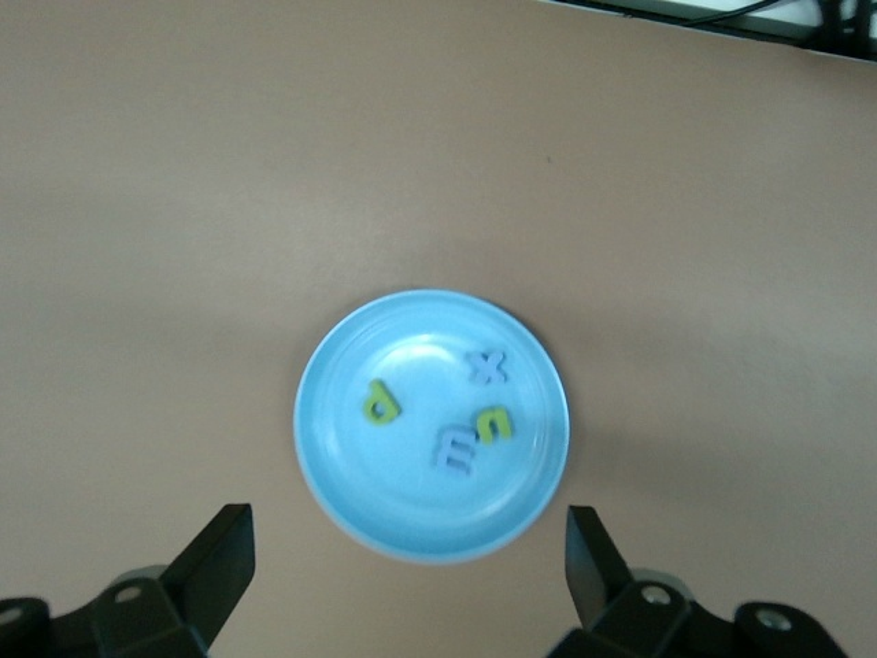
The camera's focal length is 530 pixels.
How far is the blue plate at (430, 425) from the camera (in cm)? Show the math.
True span ≈ 19.9 cm
Edges: (296, 399), (566, 453)
Span in pixels = √((566 - 296)² + (453 - 399)²) = 275 px
Distance from the camera = focal length · true span / span in pixels = 530 · 19.9 / 275 = 38.4 cm
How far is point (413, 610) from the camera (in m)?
0.421
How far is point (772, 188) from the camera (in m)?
0.374
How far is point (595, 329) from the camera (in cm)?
39.2
